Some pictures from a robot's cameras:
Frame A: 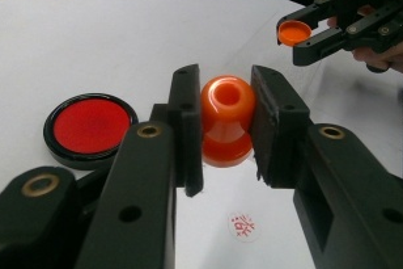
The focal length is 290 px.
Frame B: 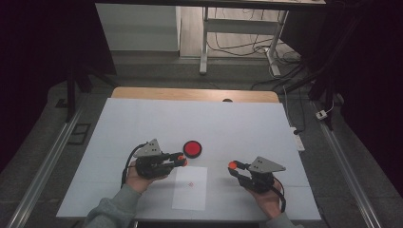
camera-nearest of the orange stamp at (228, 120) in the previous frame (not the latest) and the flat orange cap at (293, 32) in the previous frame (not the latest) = the orange stamp
